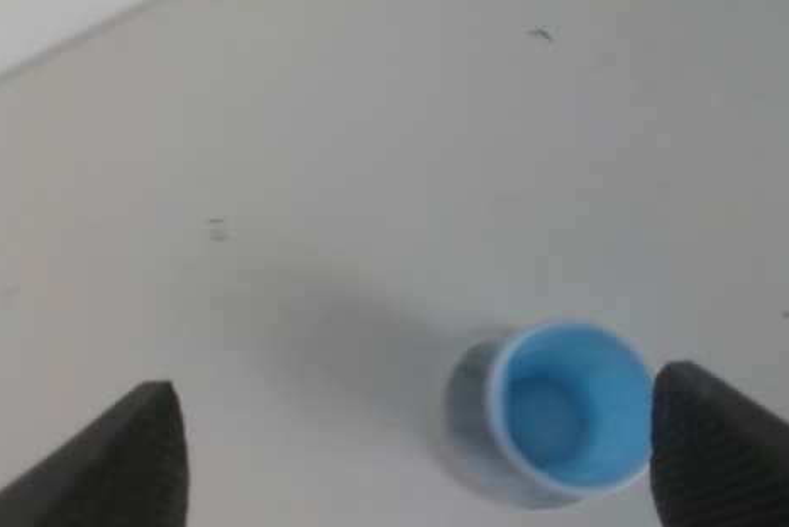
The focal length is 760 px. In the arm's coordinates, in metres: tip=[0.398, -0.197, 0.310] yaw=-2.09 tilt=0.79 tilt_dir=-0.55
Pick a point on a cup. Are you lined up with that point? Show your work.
Cup: pixel (574, 414)
Where the gripper would land, going straight down: (407, 523)
Offset right in the picture ≈ 0.085 m
Offset up in the picture ≈ 0.047 m
Picture right, in the arm's axes = (cos(yaw), sin(yaw)) = (cos(-2.09), sin(-2.09)) = (-0.496, -0.868)
Picture up, in the arm's axes = (-sin(yaw), cos(yaw)) = (0.868, -0.496)
Move = offset right × picture right + offset up × picture up = 0.085 × (-0.496, -0.868) + 0.047 × (0.868, -0.496) = (-0.001, -0.097) m
Goal = tip + move = (0.398, -0.197) + (-0.001, -0.097) = (0.397, -0.294) m
Distance to move = √((-0.001)² + (-0.097)²) = 0.097 m
Lined up (within 0.02 m)? 0.097 ≥ 0.02, so no
